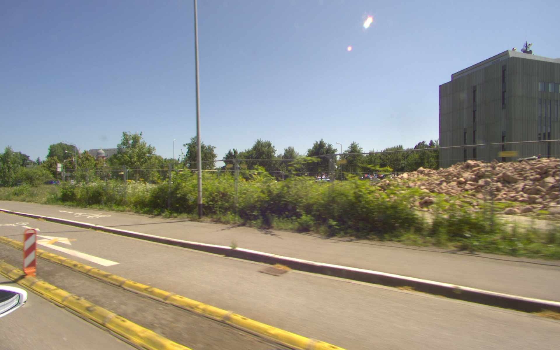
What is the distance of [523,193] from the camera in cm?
1155

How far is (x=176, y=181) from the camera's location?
11.4 metres

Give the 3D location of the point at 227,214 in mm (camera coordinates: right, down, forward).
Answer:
(-1769, 1099, 9494)

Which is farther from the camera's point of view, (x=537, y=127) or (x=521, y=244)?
(x=537, y=127)

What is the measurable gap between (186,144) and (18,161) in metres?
28.7

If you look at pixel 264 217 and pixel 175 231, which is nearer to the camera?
pixel 175 231

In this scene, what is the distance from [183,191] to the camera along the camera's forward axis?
11286 millimetres

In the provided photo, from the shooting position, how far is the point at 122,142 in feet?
81.6

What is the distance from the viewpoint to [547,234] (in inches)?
214

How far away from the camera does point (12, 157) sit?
43273 mm

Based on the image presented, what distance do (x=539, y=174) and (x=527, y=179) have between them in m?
0.48

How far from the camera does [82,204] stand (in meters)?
14.9

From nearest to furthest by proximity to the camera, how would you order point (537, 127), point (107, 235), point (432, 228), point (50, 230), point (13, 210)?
1. point (432, 228)
2. point (107, 235)
3. point (50, 230)
4. point (13, 210)
5. point (537, 127)

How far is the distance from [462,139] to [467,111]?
5.89 metres

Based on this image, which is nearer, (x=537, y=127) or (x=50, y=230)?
(x=50, y=230)

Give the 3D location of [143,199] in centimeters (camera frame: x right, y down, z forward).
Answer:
(-609, 84, 1274)

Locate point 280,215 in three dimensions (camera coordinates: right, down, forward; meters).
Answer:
(-0.01, 1.02, 8.66)

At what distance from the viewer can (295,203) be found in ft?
28.4

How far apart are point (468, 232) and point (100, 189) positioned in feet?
51.5

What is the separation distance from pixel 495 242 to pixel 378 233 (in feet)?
7.51

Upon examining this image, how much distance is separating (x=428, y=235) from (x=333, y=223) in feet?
7.44

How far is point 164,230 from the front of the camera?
829 cm

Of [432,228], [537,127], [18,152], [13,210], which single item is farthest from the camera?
[537,127]
